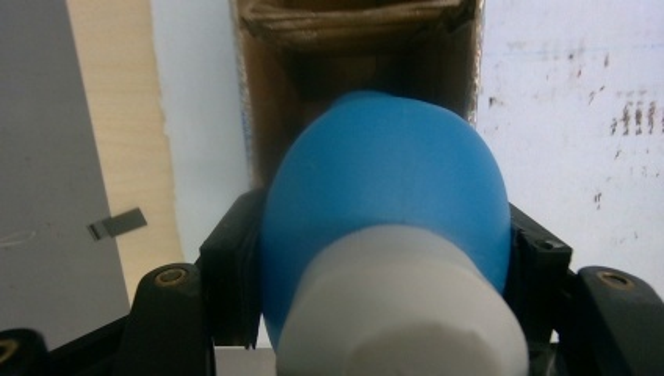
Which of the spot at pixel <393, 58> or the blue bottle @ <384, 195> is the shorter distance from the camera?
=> the blue bottle @ <384, 195>
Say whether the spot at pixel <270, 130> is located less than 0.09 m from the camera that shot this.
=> no
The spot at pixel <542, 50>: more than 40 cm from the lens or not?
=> no
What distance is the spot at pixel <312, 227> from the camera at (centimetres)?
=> 7 cm
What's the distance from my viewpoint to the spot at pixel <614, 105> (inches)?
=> 12 in
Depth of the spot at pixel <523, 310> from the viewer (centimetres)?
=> 8 cm
